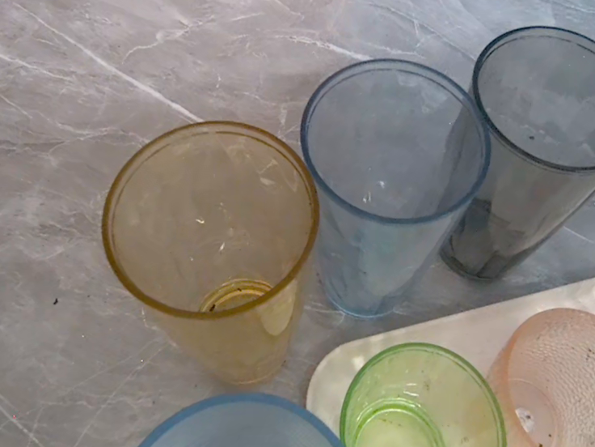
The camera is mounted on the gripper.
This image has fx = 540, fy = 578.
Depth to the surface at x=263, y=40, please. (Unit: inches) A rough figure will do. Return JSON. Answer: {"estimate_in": 18}
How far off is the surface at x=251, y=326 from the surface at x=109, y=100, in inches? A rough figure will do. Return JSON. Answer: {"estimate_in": 11}
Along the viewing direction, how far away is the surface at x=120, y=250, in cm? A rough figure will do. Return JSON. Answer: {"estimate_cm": 22}
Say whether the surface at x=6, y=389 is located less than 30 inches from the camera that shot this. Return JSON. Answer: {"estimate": true}
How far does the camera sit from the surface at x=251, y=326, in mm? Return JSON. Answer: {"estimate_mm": 218}
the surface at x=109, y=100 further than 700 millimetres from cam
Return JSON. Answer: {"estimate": false}
